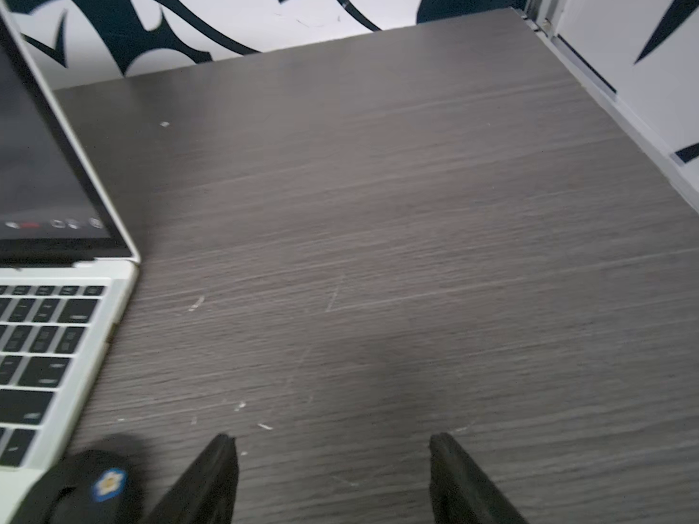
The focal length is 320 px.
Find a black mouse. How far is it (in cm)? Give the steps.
Location: (80, 508)
Opposite edges: (23, 499), (140, 499)
Size in pixels = 140 - 23 = 117 px
Physical size ≈ 5.3 cm
Distance = focal length * physical size / size in pixels = 320 * 5.3 / 117 = 14.5 cm
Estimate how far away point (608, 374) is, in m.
0.167
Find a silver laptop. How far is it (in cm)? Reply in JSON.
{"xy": [19, 257], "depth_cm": 23.4}
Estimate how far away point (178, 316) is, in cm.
20.8
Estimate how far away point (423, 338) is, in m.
0.186
